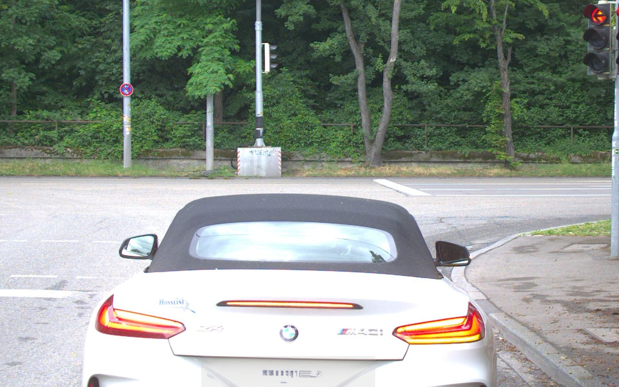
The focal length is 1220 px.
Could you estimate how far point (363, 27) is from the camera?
40.6 meters

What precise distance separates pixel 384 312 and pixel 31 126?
125ft

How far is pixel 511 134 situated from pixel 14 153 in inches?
657

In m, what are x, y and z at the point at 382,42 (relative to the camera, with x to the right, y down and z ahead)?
(2.74, -5.62, 45.57)

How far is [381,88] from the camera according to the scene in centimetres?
4307

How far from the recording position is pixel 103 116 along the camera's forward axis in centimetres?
4164

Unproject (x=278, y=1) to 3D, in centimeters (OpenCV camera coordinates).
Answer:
(-114, -711, 4532)

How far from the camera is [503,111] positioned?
40.2m

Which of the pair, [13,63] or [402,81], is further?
[402,81]

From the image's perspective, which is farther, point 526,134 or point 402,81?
point 402,81

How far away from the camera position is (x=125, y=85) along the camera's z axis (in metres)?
42.6

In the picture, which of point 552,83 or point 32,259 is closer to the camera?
point 32,259

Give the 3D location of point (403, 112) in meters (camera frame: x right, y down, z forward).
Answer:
(3.18, -2.75, 41.36)

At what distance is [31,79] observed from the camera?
40.6 meters

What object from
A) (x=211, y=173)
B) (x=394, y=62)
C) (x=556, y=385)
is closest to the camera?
(x=556, y=385)

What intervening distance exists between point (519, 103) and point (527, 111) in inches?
14.8

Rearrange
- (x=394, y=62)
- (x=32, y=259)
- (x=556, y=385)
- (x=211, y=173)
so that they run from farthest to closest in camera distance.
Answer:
(x=394, y=62), (x=211, y=173), (x=32, y=259), (x=556, y=385)

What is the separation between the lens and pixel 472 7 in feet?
139

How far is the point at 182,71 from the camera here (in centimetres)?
4323

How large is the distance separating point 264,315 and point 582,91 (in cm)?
3772

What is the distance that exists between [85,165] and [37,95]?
5363 millimetres

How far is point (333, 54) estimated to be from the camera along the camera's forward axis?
41.3 metres

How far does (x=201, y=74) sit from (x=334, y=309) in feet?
140
